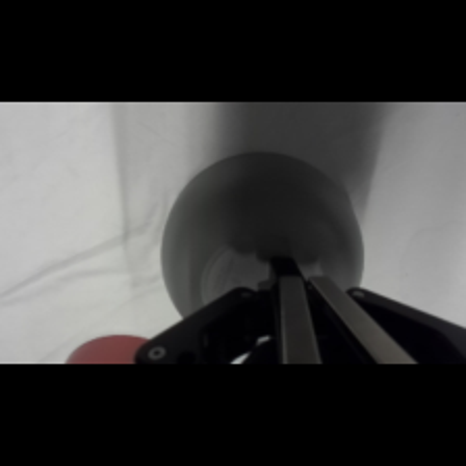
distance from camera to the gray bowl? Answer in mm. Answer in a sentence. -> In camera coordinates, the gray bowl has a depth of 158 millimeters.
